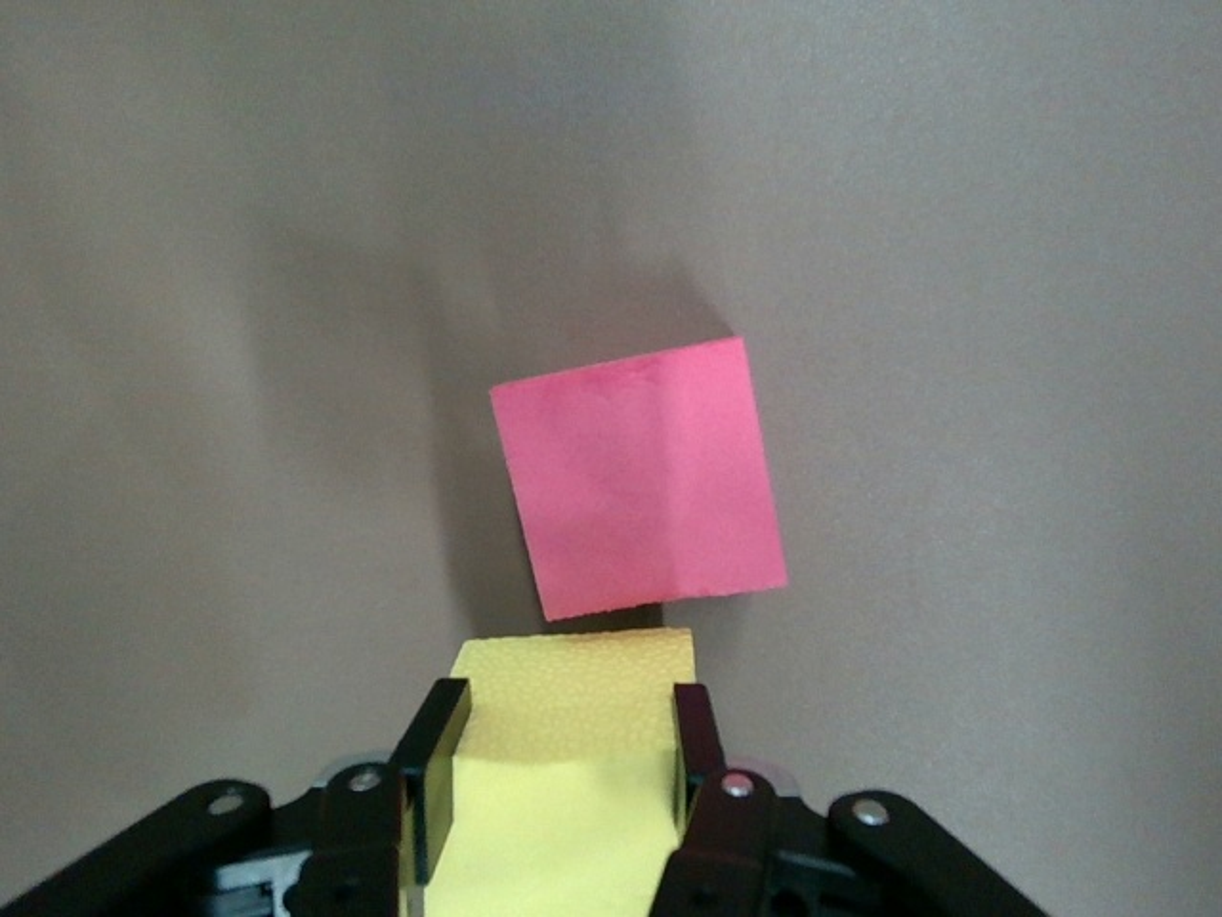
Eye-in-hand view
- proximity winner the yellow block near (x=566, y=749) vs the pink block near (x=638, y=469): the yellow block
